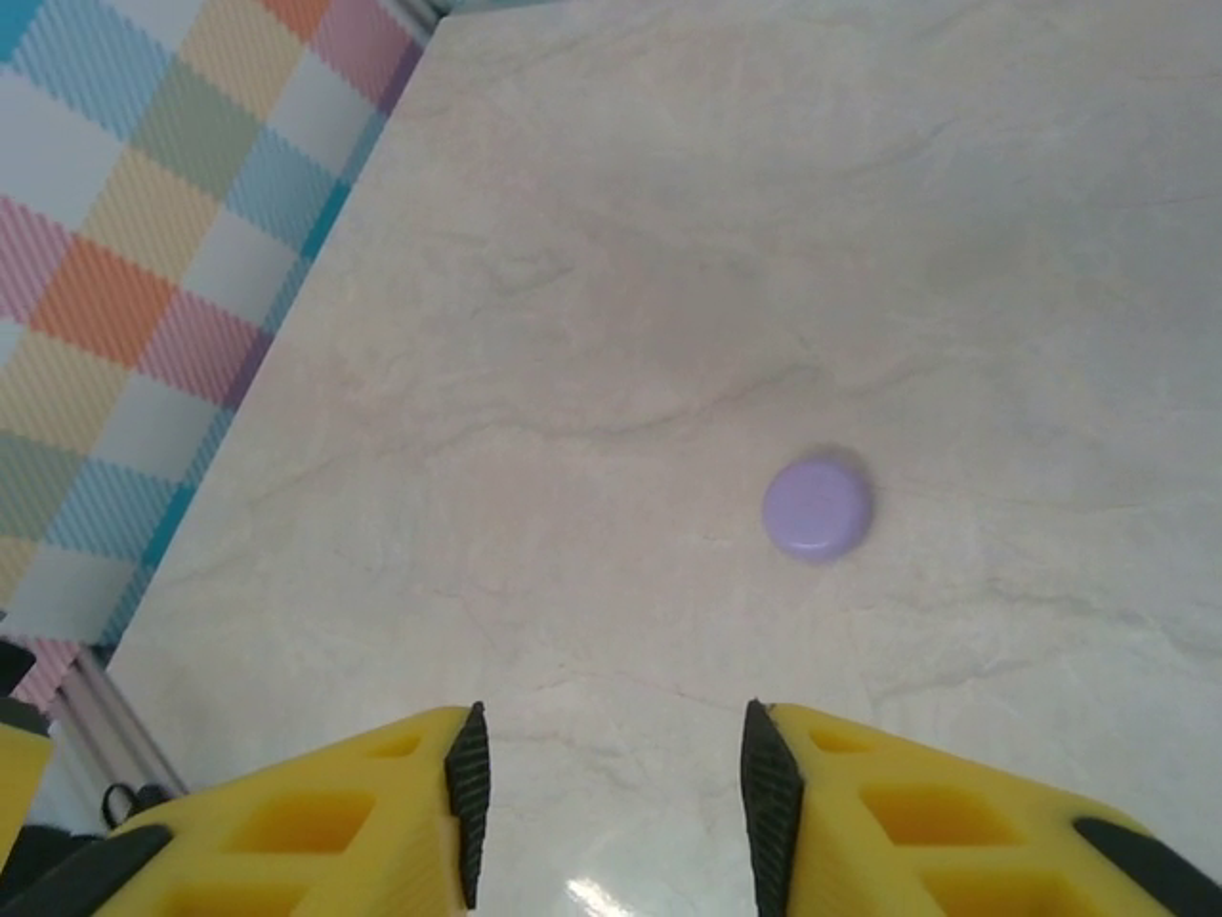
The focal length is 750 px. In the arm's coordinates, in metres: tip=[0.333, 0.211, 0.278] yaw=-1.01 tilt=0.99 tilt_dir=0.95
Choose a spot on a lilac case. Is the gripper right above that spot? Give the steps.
Lilac case: pixel (820, 505)
Going straight down, the gripper lands at: (942, 781)
Error right in the picture ≈ -0.030 m
Error up in the picture ≈ 0.119 m
Picture right, in the arm's axes = (cos(yaw), sin(yaw)) = (cos(-1.01), sin(-1.01)) = (0.532, -0.847)
Picture up, in the arm's axes = (-sin(yaw), cos(yaw)) = (0.847, 0.532)
Move = error right * picture right + error up * picture up = -0.030 * (0.532, -0.847) + 0.119 * (0.847, 0.532) = (0.085, 0.089) m
New position = tip + move = (0.333, 0.211) + (0.085, 0.089) = (0.418, 0.300) m
Length of the move = sqrt(0.085^2 + 0.089^2) = 0.123 m
Lined up (within 0.02 m)? 0.123 >= 0.02, so no
